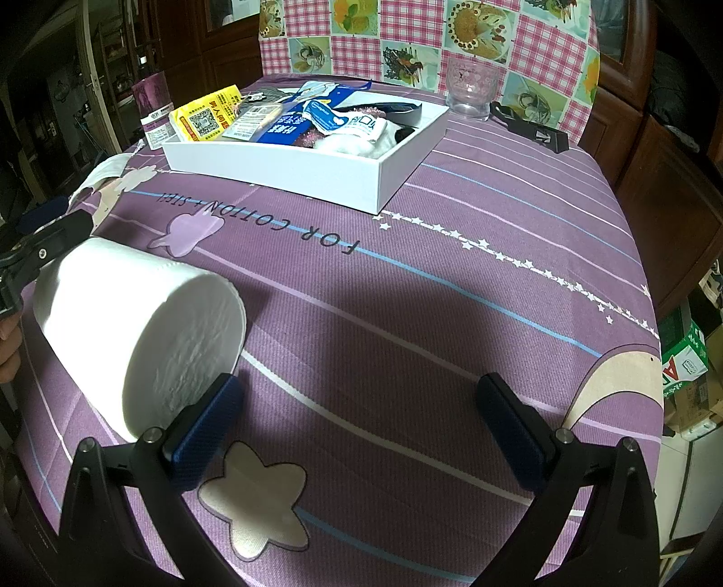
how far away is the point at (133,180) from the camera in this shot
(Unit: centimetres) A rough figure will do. Its depth is about 25 cm.
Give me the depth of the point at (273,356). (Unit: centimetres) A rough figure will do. 12 cm, roughly.
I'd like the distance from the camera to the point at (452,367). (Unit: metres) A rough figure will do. 0.12 m, roughly.
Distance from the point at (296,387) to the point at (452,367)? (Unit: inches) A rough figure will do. Roughly 3 in.
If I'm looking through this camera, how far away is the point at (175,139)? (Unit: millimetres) About 232 mm.
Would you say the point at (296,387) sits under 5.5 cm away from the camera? Nope.
